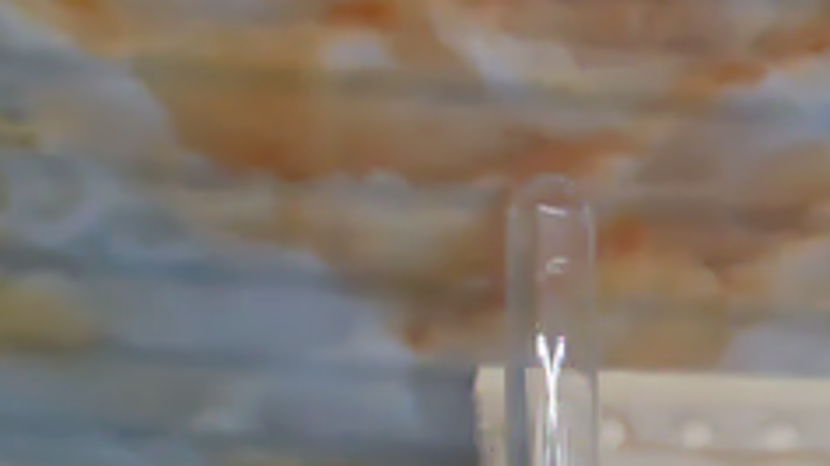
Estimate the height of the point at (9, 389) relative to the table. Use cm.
Roughly 0.0 cm.
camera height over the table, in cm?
Roughly 40.3 cm.
